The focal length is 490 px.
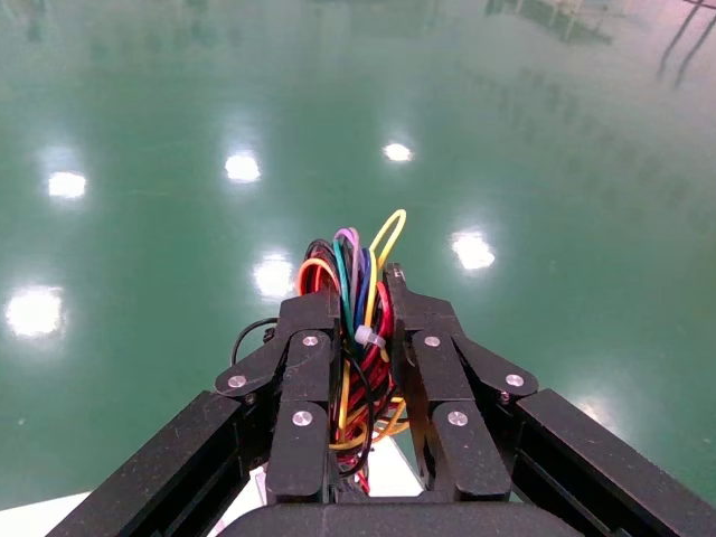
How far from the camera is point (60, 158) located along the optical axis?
121.3 cm

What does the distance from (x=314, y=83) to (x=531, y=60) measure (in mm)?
1073

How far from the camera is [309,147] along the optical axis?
1.423 m

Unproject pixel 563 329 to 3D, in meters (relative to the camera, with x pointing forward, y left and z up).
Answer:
(1.040, -0.425, -0.128)

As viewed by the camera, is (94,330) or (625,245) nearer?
(94,330)

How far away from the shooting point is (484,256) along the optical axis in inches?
46.39

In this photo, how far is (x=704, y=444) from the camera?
88.5cm

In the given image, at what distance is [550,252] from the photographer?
122.6 centimetres

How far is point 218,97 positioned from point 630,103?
5.291 ft

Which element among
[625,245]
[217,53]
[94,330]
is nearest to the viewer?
[94,330]

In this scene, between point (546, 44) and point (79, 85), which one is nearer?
point (79, 85)

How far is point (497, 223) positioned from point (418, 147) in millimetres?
385

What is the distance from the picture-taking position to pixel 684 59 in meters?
2.551

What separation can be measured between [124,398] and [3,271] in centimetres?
41.0

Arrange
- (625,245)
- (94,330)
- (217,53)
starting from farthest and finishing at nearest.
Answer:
(217,53) → (625,245) → (94,330)

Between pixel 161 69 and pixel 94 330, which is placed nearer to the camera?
pixel 94 330

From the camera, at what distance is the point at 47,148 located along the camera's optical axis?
4.055ft

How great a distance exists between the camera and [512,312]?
41.51 inches

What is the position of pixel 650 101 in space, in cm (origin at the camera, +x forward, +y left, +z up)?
(206.3, -119.2, 68.3)

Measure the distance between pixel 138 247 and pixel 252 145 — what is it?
50.1cm

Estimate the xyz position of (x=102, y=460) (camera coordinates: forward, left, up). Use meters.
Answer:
(0.700, 0.383, -0.288)

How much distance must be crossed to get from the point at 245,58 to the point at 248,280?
1171 mm

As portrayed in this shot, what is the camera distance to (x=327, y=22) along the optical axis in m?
2.238
